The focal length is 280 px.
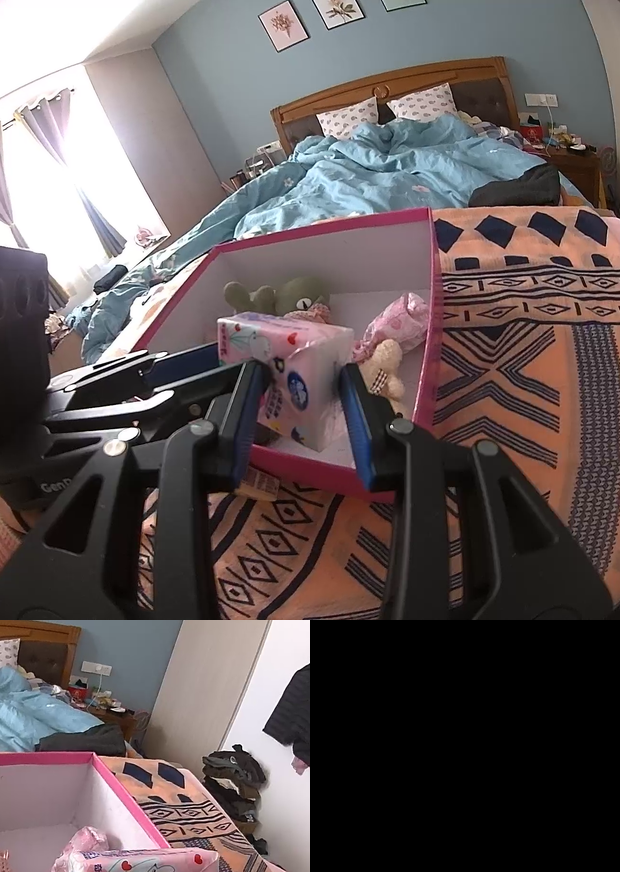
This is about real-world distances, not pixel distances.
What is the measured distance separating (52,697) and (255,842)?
1.419 m

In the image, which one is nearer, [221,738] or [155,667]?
[221,738]

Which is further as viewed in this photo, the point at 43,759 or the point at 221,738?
the point at 221,738

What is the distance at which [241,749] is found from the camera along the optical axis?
164.9cm

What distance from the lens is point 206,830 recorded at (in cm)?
45.1

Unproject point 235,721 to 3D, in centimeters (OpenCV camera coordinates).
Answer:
(55.0, -19.2, 187.0)

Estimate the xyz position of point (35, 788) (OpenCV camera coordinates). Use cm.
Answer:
(-13.1, 4.2, 28.2)

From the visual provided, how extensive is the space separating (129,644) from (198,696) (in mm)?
699

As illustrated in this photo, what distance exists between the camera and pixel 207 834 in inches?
17.29

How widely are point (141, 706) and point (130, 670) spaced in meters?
0.366

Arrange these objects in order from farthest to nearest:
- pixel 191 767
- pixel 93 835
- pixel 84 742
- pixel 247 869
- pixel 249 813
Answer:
pixel 191 767, pixel 249 813, pixel 84 742, pixel 247 869, pixel 93 835

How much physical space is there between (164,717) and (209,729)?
0.530 m

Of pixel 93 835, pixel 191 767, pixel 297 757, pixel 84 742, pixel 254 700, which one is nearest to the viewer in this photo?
pixel 93 835

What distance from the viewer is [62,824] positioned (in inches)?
12.93

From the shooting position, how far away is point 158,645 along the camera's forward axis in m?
2.334

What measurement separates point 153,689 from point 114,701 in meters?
0.441

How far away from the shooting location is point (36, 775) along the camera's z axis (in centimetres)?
27.5

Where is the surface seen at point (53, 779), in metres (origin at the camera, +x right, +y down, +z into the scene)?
(-0.111, 0.034, 0.289)

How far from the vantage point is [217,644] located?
6.585ft

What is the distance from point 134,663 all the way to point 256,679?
3.343 ft

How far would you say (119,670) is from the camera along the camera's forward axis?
2.274m

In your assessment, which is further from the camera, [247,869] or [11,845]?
[247,869]

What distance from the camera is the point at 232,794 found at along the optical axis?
61.03 inches
